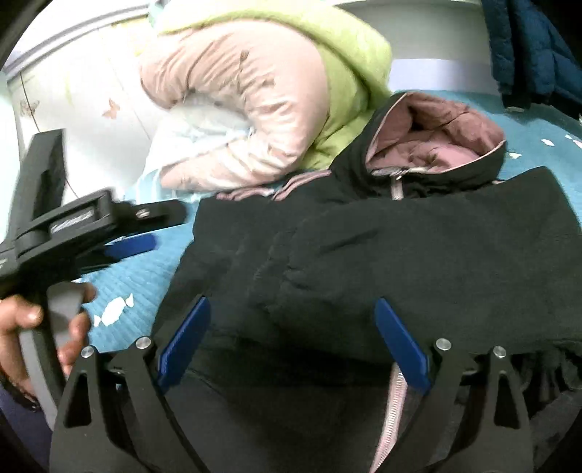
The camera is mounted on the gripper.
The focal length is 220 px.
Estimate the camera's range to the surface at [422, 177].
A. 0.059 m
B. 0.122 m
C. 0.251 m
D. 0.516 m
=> C
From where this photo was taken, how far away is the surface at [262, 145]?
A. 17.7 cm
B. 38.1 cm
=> B
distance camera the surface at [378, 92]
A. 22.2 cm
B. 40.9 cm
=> B
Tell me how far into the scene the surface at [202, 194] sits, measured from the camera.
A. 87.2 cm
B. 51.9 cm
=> B
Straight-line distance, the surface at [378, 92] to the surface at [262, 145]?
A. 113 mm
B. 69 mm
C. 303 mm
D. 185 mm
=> C
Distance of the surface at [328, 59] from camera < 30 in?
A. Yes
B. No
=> A
